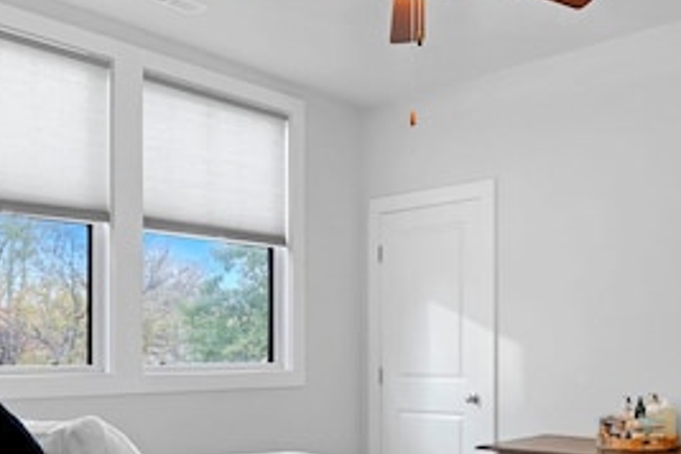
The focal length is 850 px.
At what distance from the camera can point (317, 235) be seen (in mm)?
5086

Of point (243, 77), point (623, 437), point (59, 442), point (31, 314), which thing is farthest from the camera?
point (243, 77)

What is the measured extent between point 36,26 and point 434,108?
2.04 meters

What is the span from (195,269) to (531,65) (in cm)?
206

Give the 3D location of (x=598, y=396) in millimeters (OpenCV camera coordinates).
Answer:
(1259, 825, 3984)

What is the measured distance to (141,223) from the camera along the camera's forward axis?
4.33m

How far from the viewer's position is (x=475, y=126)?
188 inches

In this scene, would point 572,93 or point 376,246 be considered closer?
point 572,93

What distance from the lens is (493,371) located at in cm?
449

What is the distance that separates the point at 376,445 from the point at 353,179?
1.62 metres

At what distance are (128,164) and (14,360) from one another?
1.03 meters

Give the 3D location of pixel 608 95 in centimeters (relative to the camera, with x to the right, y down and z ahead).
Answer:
(132, -65, 414)

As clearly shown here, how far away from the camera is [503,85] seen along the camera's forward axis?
464cm

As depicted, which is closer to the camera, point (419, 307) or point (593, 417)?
point (593, 417)

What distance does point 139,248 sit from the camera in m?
4.30

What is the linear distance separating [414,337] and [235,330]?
39.2 inches

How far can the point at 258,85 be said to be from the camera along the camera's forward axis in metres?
4.88

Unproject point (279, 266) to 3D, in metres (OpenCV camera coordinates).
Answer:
(-0.33, 0.24, 4.98)

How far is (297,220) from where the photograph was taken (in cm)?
499

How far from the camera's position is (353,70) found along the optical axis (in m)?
4.77

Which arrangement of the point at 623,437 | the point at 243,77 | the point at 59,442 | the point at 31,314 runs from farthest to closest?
the point at 243,77, the point at 31,314, the point at 623,437, the point at 59,442

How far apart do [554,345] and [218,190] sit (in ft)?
6.36

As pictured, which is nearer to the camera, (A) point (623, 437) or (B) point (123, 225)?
(A) point (623, 437)
